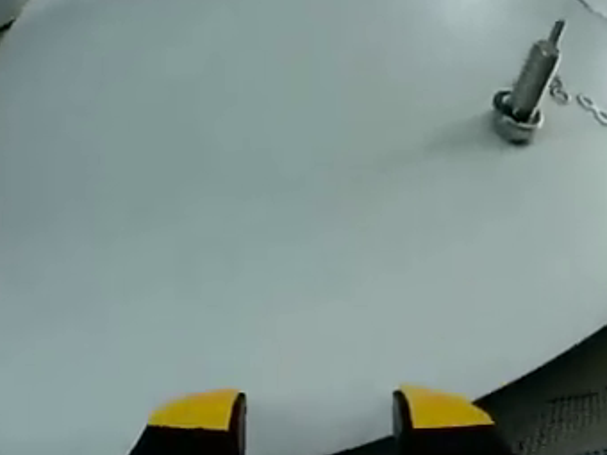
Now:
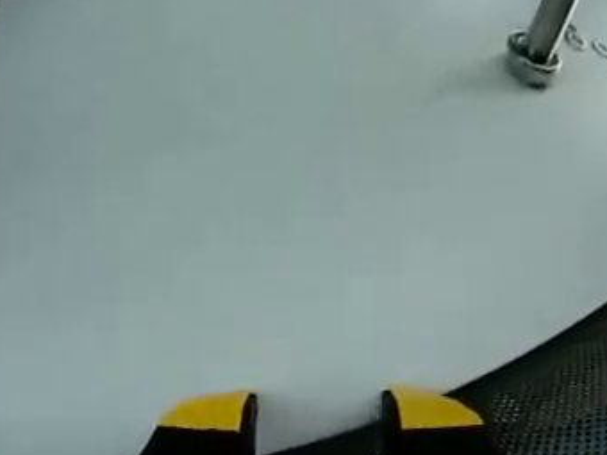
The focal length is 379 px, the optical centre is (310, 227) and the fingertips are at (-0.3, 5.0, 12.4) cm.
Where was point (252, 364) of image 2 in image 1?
[247, 376]
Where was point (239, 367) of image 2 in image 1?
[233, 378]
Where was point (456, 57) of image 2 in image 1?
[445, 113]
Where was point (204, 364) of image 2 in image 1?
[202, 380]
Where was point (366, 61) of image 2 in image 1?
[360, 115]
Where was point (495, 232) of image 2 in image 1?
[474, 280]
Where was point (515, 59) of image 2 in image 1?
[499, 118]
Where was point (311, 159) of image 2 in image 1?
[305, 206]
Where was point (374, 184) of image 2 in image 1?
[362, 232]
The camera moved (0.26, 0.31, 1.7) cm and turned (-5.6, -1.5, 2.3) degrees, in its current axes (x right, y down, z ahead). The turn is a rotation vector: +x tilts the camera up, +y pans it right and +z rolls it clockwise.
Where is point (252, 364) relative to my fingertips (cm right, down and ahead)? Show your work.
Same point in image 1: (247, 376)
Lens distortion: too large to triangulate
Depth ≈ 13.2 cm
Right of the camera ≈ -2.1 cm
Down from the camera ≈ 5.1 cm
Offset = (right, down, depth) - fingertips = (-2.1, 5.1, 13.2) - (-0.3, 5.0, 12.4) = (-1.8, 0.1, 0.8) cm
Between the fingers? maybe
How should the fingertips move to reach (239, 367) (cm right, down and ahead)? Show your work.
Same point in image 1: (233, 378)
Lens distortion: too large to triangulate
Depth ≈ 13.1 cm
Right of the camera ≈ -2.6 cm
Down from the camera ≈ 5.2 cm
Offset = (right, down, depth) - fingertips = (-2.6, 5.2, 13.1) - (-0.3, 5.0, 12.4) = (-2.3, 0.2, 0.7) cm
Between the fingers? maybe
